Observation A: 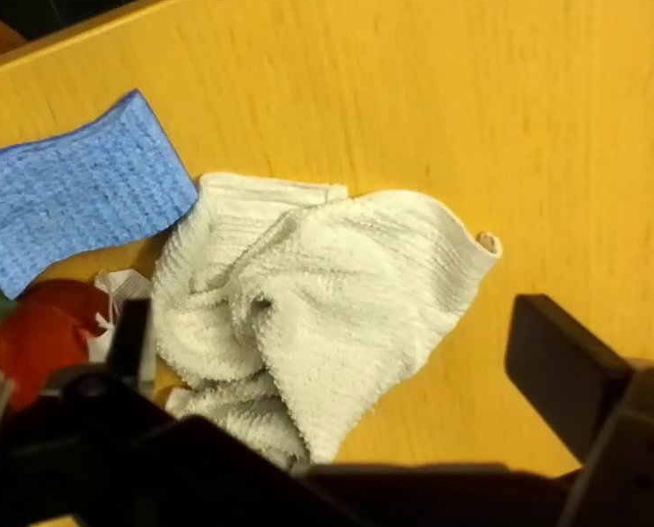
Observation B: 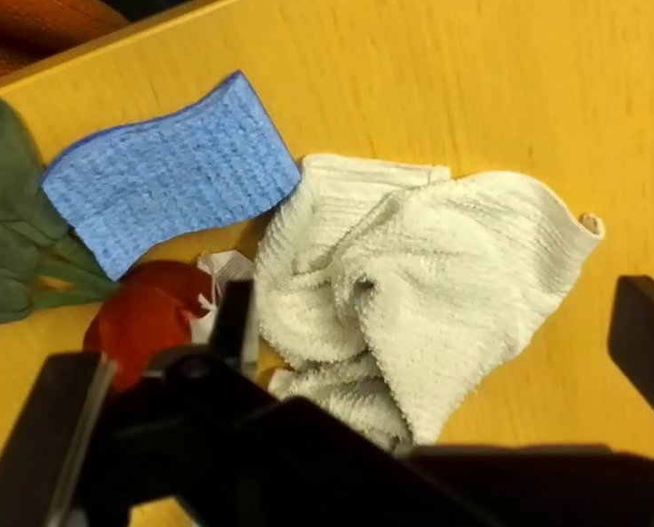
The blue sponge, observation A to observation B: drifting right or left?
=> right
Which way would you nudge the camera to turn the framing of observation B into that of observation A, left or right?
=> right
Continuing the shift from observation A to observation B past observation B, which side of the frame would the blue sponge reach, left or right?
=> right
